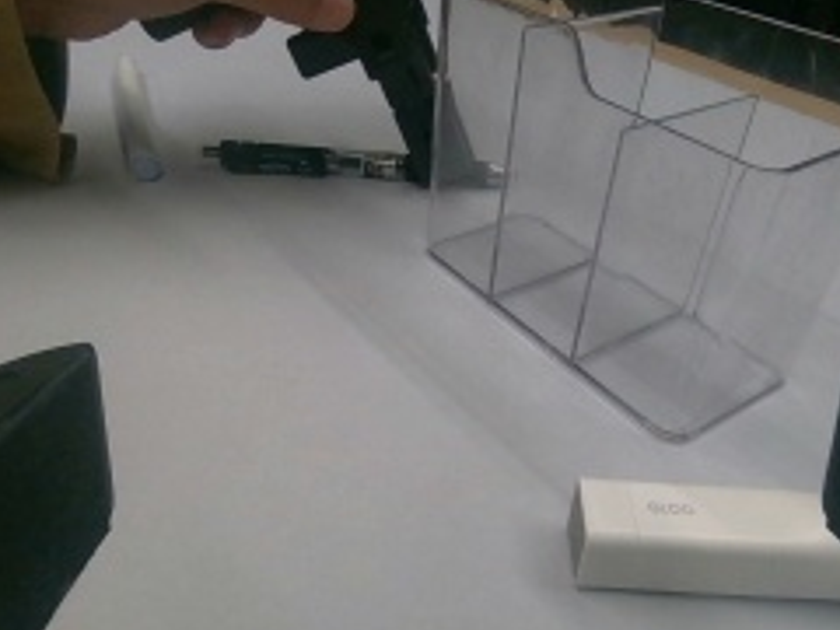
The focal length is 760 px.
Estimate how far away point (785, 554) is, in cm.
16.8
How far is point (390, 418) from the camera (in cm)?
22.4
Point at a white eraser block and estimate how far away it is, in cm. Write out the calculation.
Pixel: (677, 540)
Opposite edges: (735, 592), (741, 491)
Span in the image = √((741 - 735)² + (592 - 491)²) = 101 px
True span ≈ 2.3 cm
Distance = focal length × true span / span in the image = 760 × 2.3 / 101 = 17.3 cm
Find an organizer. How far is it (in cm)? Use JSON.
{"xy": [666, 215], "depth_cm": 19.2}
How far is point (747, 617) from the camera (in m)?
0.175
